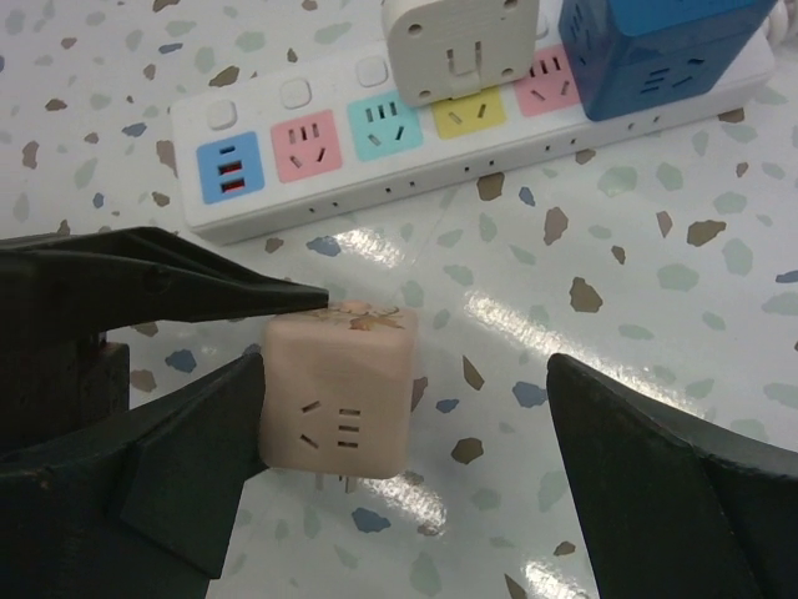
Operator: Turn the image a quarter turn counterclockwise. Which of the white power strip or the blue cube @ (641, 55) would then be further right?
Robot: The white power strip.
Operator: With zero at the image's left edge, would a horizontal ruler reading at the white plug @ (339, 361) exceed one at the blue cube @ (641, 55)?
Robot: No.
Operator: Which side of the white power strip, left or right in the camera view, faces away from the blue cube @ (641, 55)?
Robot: Left.
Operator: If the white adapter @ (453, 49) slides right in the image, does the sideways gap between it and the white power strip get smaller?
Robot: No.
